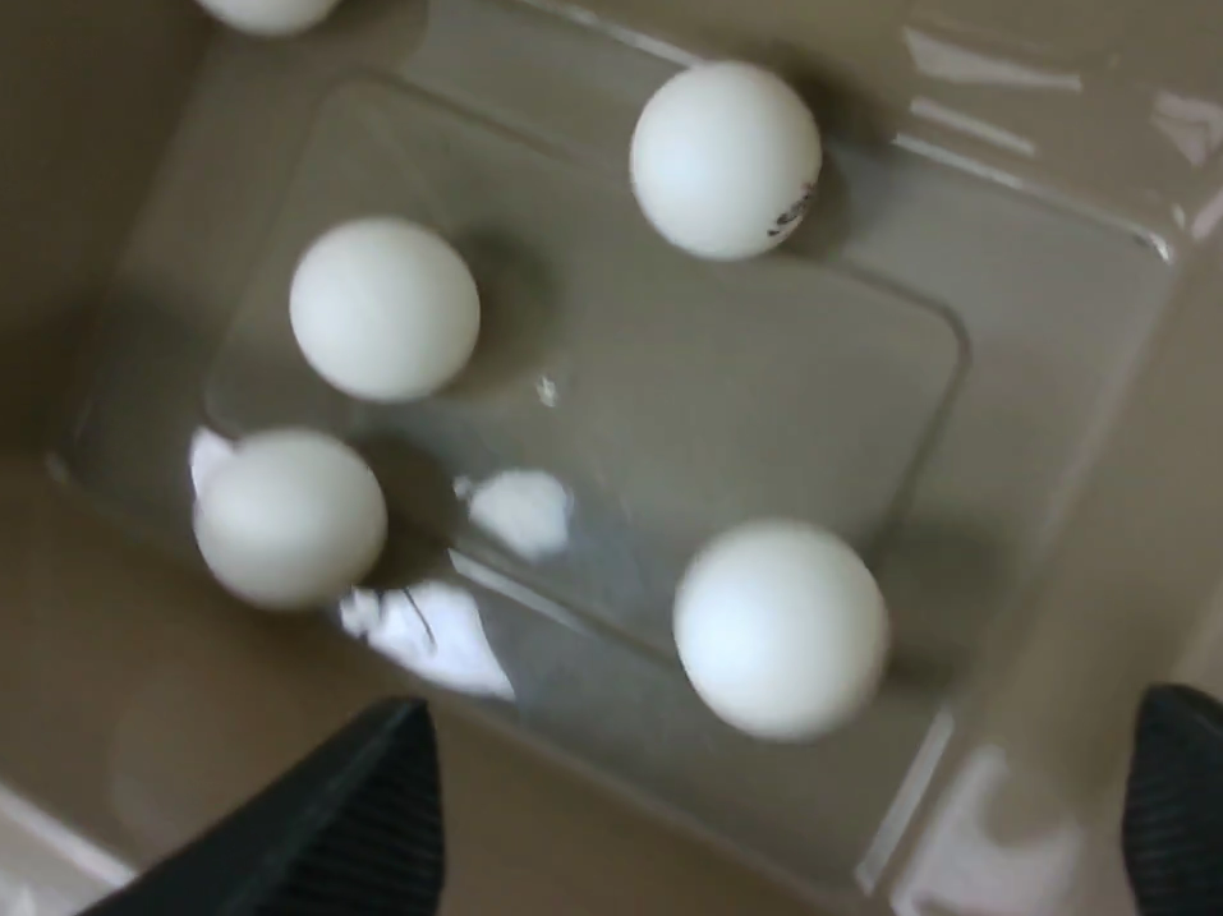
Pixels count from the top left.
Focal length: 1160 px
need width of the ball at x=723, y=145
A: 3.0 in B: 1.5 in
B
